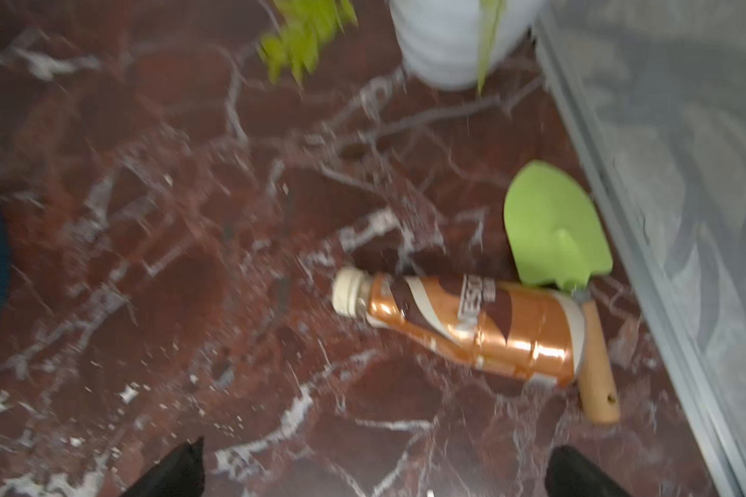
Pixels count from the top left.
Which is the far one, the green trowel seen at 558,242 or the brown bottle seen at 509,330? The green trowel
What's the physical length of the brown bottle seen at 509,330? Approx. 0.164 m
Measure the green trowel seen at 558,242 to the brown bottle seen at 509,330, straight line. Approx. 0.095 m
